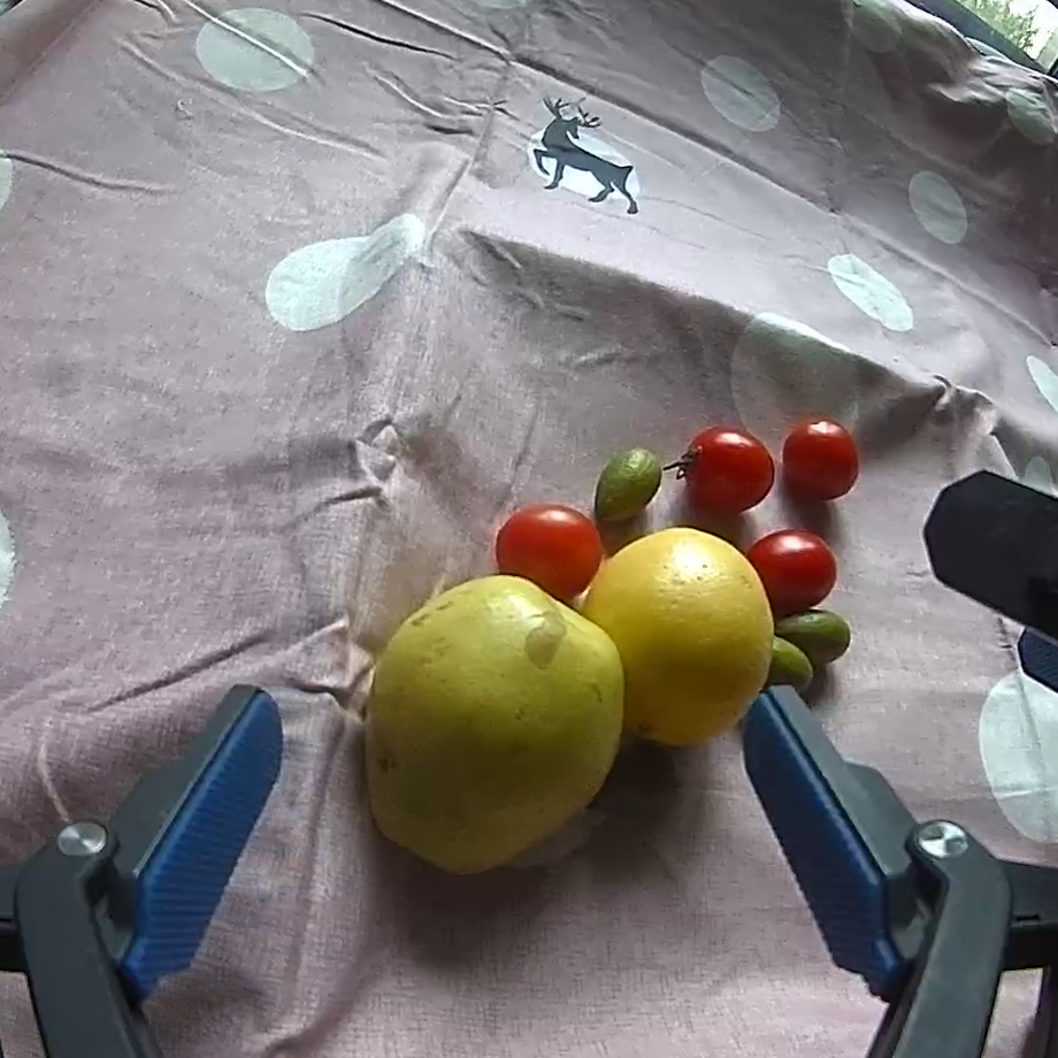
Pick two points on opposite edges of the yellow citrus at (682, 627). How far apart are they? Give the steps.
Actual size ≈ 5.4 cm
Endpoints: (647, 535), (723, 733)
Size in pixels = √((723 − 647)² + (733 − 535)²) = 212 px
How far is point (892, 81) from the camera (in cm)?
46.6
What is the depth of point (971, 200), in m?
0.48
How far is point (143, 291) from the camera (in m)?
0.23
